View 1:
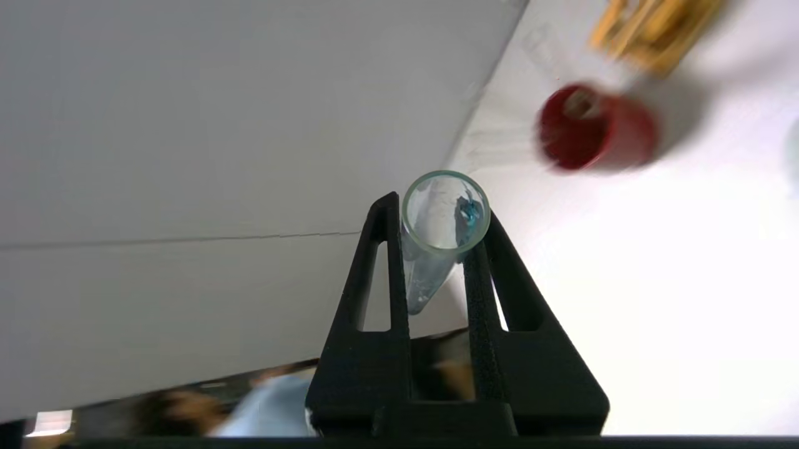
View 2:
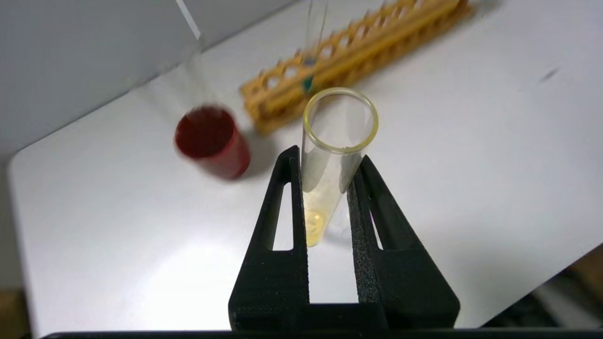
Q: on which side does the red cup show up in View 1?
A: Right
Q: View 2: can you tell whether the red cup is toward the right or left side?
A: Left
